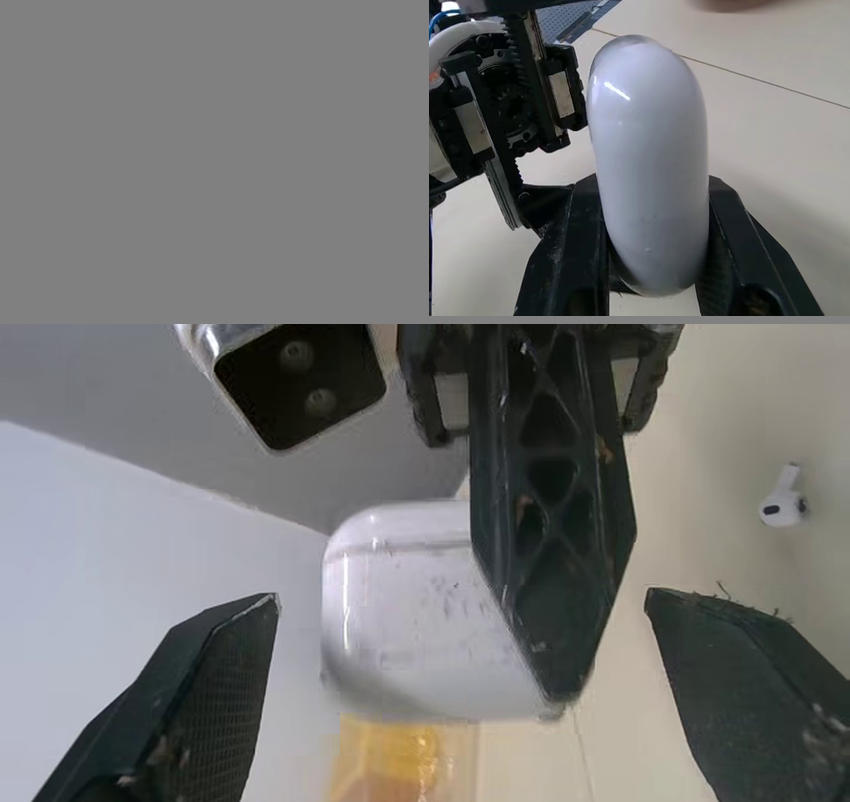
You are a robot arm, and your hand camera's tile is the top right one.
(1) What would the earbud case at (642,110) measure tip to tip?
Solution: roughly 0.054m
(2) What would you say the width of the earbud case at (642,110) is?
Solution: roughly 0.022m
